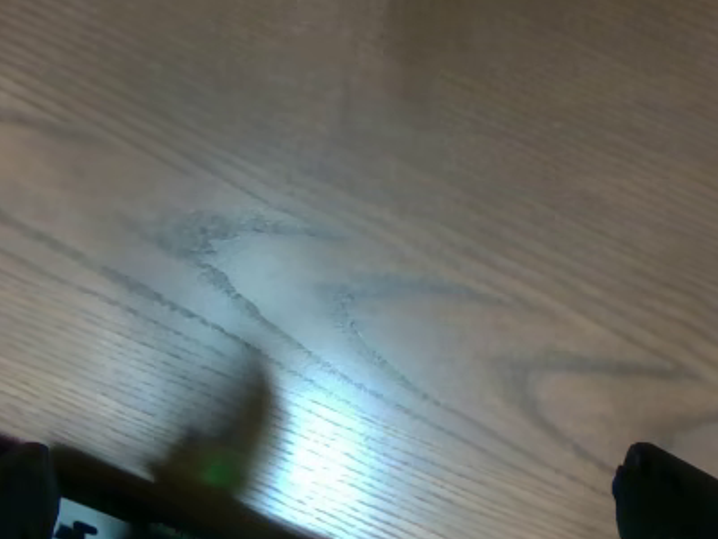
How far back from the lens is point (321, 17)? Answer in m. Number only. 0.303
Say how far point (321, 17) is from point (529, 90). Answer in m. Number only. 0.116
Which is nearest the camera out of point (638, 491) and point (534, 18)? point (638, 491)
